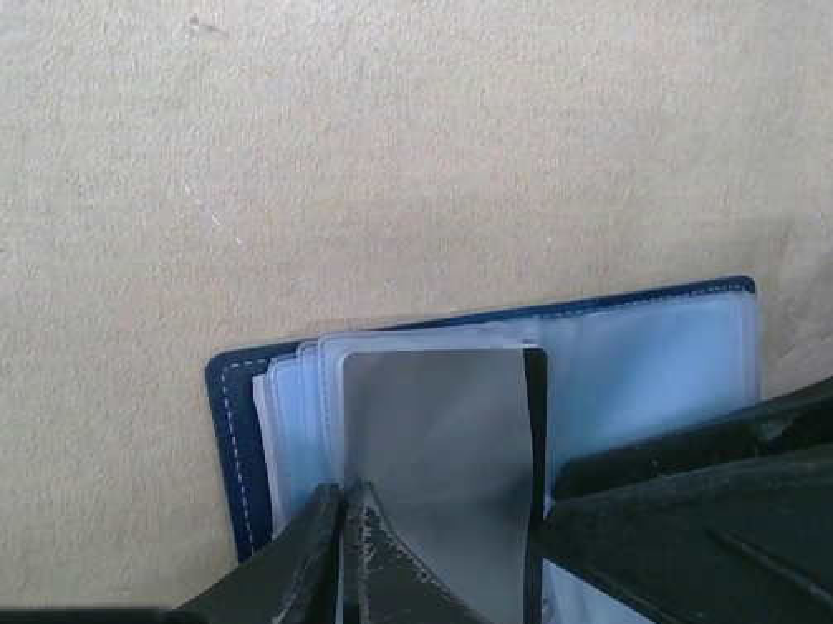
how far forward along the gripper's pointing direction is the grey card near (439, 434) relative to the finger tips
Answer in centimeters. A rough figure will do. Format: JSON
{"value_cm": 2}

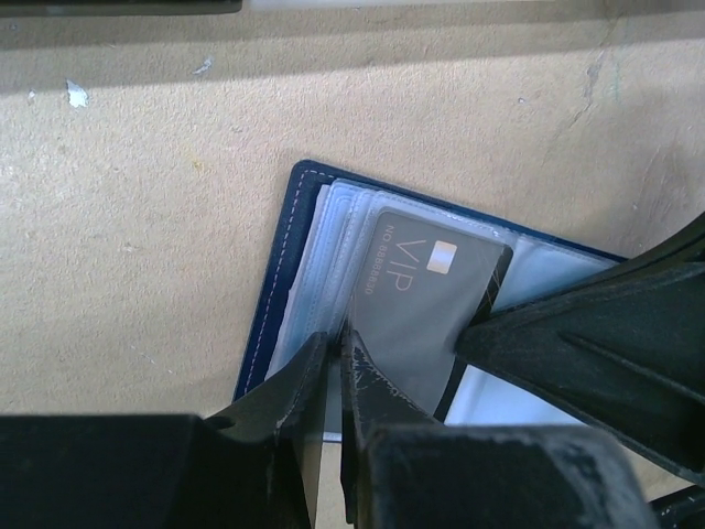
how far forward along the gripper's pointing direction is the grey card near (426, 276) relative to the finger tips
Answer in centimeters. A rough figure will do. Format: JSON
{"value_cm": 2}

